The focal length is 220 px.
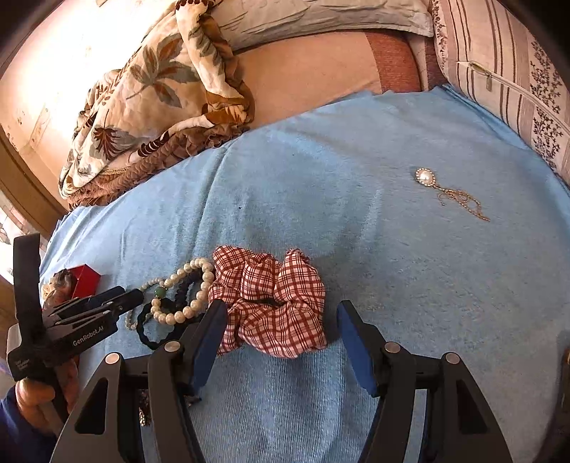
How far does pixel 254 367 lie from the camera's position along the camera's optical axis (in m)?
0.129

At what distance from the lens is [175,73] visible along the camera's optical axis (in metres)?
0.252

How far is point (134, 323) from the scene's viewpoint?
18.6 centimetres

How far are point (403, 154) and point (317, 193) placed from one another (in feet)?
0.348

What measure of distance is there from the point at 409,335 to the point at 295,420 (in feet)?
0.280

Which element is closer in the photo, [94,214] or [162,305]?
[162,305]

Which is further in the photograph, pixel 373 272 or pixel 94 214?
pixel 94 214

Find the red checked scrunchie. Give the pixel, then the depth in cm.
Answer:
(271,303), 13.7 cm

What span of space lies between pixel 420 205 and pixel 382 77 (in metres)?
0.308

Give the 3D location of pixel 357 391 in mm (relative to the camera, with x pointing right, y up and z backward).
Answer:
(43, -83, -99)

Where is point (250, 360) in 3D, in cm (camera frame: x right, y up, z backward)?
(-2.1, -7.7, -13.2)

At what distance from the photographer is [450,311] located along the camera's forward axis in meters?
0.103

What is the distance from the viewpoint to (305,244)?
6.62 inches

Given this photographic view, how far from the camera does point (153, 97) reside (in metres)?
0.269

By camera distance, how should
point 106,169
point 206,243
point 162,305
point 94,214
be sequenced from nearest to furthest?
point 162,305
point 206,243
point 106,169
point 94,214

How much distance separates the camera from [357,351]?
82 mm

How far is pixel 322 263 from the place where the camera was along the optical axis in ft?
0.508
